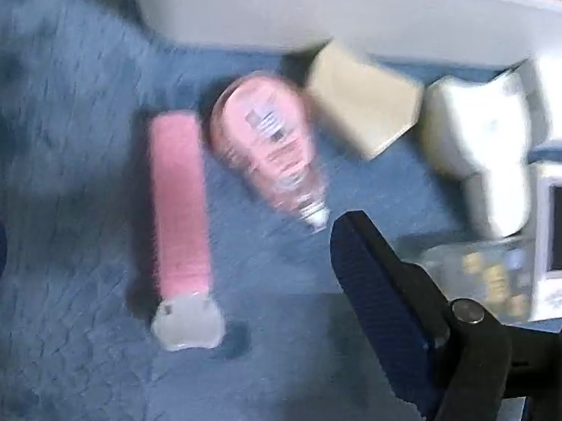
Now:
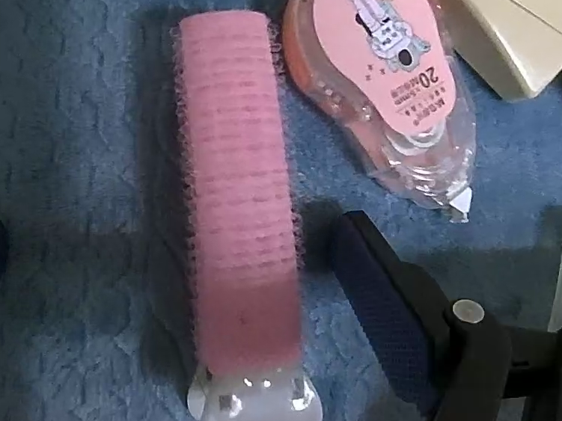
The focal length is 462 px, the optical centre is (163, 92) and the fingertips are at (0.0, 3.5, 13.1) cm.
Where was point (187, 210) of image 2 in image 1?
[153, 218]
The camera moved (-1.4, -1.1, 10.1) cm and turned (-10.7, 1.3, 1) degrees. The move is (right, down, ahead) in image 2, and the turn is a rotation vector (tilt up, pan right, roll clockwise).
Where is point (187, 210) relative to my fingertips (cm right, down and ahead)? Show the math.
In image 1: (153, 218)
Lens distortion: small
Corrected for the turn = (153, 218) rotated by (10.7, -1.3, -1) degrees = (144, 129)
Parallax in y = 129 − 210 = -81 px
Pixels from centre = 129 − 92 = 37 px
Depth = (focal length × move down − pixels from centre × move ahead) / parallax = (462 × (-1.1) − 37 × 10.1) / (-81) = (-508.2 − 373.7) / (-81) = -881.9 / (-81) = 10.9 cm
Right of the camera = (x − centre x) × depth / focal length = (187 − 163) × 10.9 / 462 = 0.6 cm
Down from the camera = (y − centre y) × depth / focal length = (210 − 92) × 10.9 / 462 = 2.8 cm
Offset = (right, down, depth) − fingertips = (0.6, 2.8, 10.9) − (0.0, 3.5, 13.1) = (0.6, -0.7, -2.2) cm
Between the fingers? maybe
